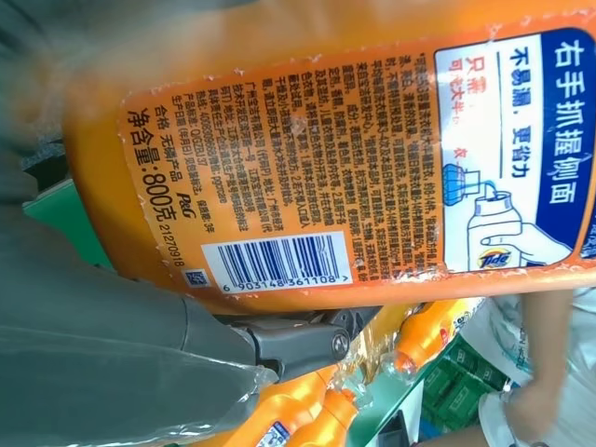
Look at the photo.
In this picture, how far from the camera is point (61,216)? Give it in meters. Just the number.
0.230
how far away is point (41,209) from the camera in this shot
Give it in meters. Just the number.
0.223
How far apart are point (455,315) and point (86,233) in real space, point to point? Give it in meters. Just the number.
0.564
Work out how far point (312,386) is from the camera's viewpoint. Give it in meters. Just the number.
0.397
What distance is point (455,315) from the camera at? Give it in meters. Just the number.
0.632
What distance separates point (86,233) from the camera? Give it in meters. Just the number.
0.239
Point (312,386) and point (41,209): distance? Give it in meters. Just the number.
0.289
